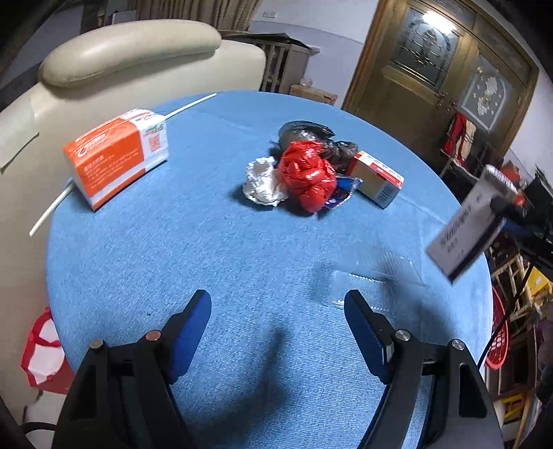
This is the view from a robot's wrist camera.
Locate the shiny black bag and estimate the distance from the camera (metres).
(304, 130), 0.29 m
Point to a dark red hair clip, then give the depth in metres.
dark red hair clip not found
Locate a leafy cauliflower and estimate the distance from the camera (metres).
leafy cauliflower not visible
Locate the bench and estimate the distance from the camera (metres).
(214, 263), 0.19 m
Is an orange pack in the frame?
yes
